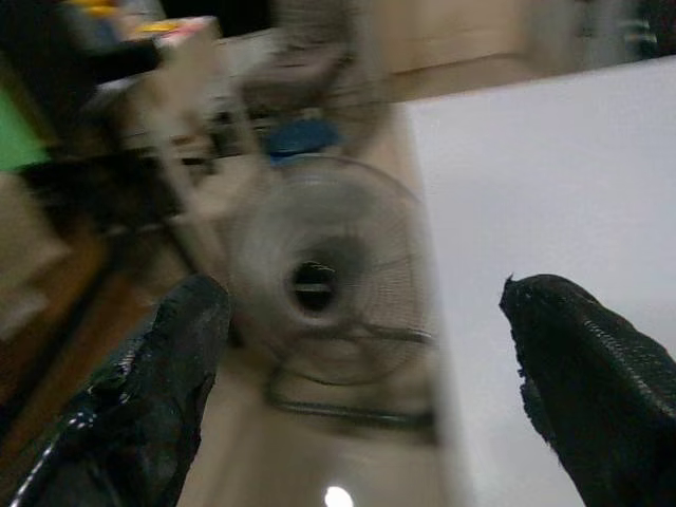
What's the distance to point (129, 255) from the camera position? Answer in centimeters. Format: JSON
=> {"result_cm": 80.5}
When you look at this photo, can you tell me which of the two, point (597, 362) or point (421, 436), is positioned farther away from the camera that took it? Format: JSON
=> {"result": "point (421, 436)"}
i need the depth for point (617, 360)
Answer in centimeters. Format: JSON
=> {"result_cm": 6.6}
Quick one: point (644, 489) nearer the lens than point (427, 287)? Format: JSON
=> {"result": true}
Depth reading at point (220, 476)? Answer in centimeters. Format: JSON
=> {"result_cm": 84.5}
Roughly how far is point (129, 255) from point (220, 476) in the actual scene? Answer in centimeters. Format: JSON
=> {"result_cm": 47.1}
